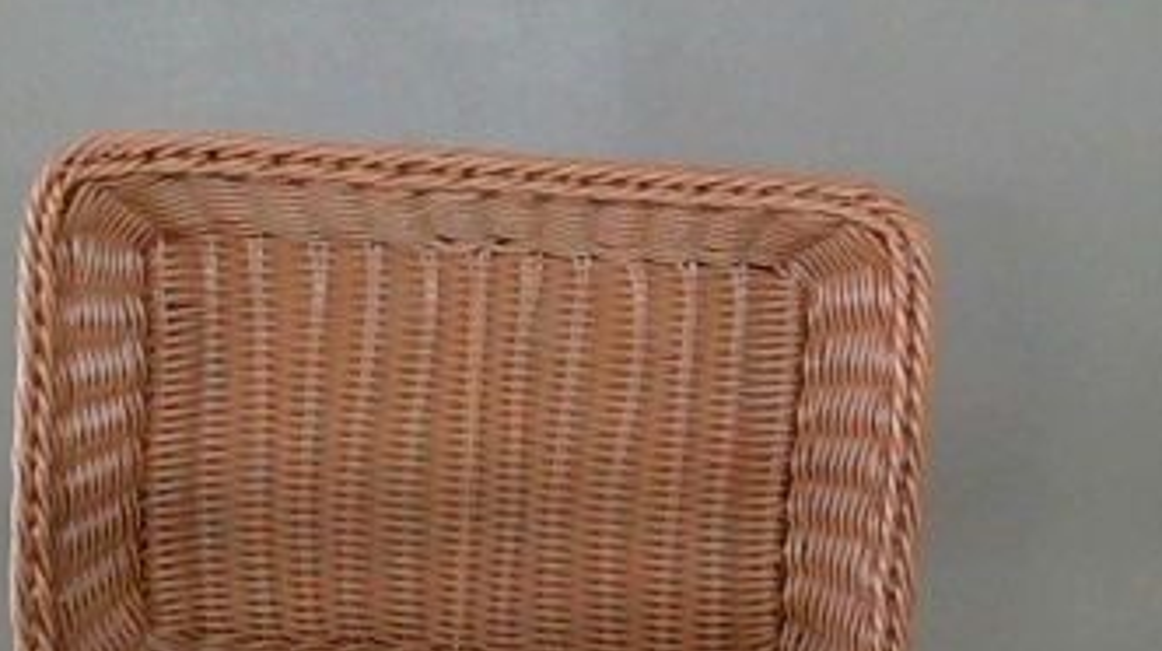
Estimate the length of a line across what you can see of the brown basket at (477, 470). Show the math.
Physical size ≈ 33.8 cm
Opposite edges: (17, 440), (919, 496)
Size in pixels = √((919 − 17)² + (496 − 440)²) = 904 px
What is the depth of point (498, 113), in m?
0.56
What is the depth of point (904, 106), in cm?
56.5
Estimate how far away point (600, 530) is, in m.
0.57
